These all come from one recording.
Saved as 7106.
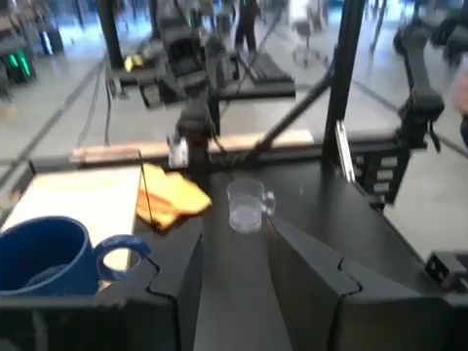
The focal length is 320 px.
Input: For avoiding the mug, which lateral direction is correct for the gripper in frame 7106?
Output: right
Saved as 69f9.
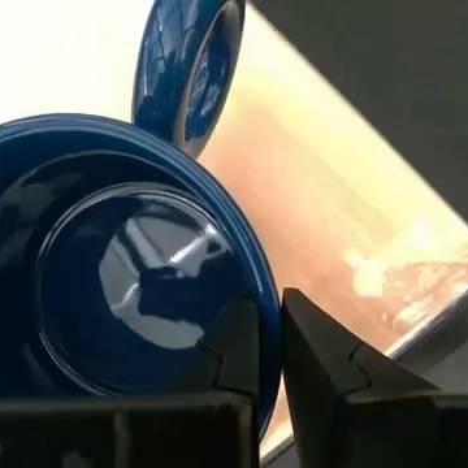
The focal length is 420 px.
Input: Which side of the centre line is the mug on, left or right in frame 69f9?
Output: left
